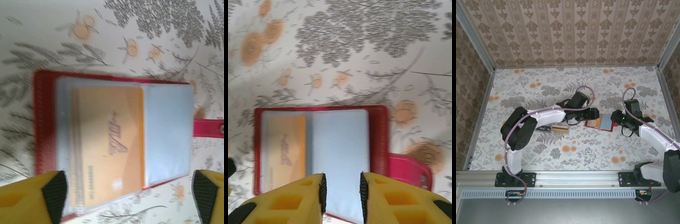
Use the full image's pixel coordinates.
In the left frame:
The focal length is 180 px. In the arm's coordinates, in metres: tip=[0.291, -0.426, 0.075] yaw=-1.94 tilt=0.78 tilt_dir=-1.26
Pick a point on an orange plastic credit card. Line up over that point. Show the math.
Orange plastic credit card: pixel (106, 145)
Where the gripper would land: (90, 161)
Gap right in the picture ≈ 0.012 m
Gap up in the picture ≈ 0.010 m
Picture right, in the arm's axes = (cos(yaw), sin(yaw)) = (cos(-1.94), sin(-1.94)) = (-0.361, -0.933)
Picture up, in the arm's axes = (-sin(yaw), cos(yaw)) = (0.933, -0.361)
Move = gap right × picture right + gap up × picture up = 0.012 × (-0.361, -0.933) + 0.010 × (0.933, -0.361) = (0.005, -0.015) m
Goal = tip + move = (0.291, -0.426) + (0.005, -0.015) = (0.296, -0.441) m
Distance to move = √(0.005² + (-0.015)²) = 0.016 m
Lined up already (within 0.02 m)? 0.016 < 0.02, so yes
